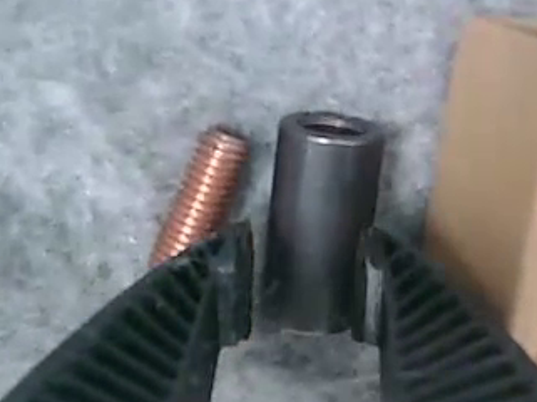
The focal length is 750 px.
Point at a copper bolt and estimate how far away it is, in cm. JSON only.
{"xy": [196, 196], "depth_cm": 12.6}
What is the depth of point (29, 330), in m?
0.13
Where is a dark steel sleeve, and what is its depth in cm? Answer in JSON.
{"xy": [320, 221], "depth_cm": 12.3}
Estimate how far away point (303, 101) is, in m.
0.13
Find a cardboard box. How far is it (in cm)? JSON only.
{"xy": [512, 180], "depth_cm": 11.0}
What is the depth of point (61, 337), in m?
0.13
